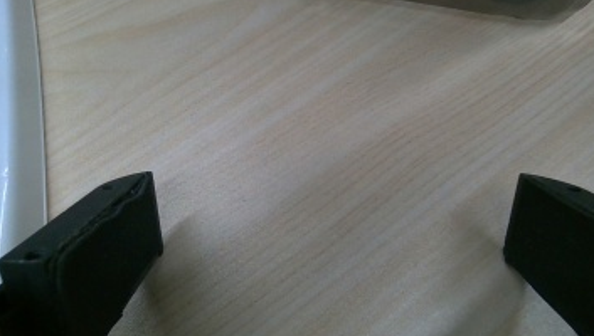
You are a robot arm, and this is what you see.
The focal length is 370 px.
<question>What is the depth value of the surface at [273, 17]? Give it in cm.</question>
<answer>13.7 centimeters.</answer>
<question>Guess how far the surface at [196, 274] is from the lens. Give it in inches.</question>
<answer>3.8 inches.</answer>
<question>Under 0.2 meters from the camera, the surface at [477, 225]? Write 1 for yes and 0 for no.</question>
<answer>1</answer>
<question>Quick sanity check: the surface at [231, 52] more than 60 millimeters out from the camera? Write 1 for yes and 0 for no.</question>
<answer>1</answer>
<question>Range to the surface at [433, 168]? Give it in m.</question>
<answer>0.108 meters.</answer>
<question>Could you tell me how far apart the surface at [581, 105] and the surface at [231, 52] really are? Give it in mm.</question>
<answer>118 millimeters.</answer>
